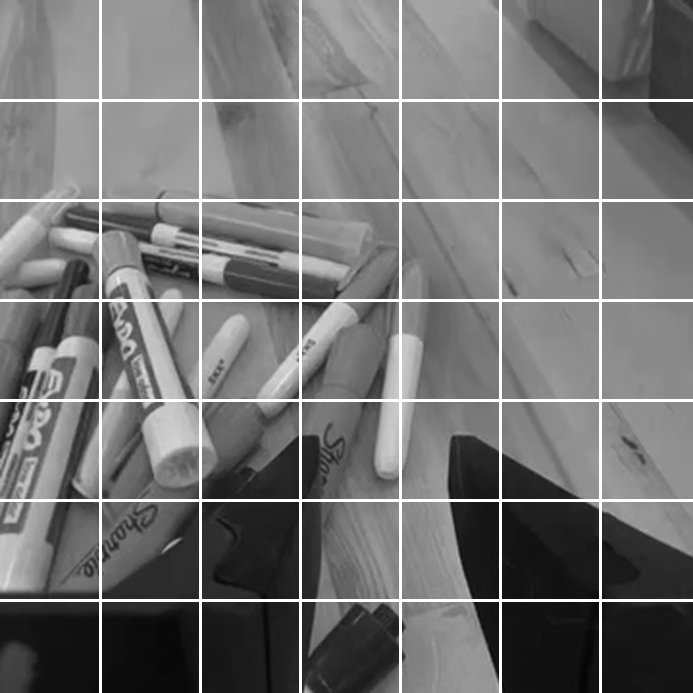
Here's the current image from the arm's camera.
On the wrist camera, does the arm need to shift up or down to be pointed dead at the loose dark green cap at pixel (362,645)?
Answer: down
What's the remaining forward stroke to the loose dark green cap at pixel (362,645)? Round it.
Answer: 1in
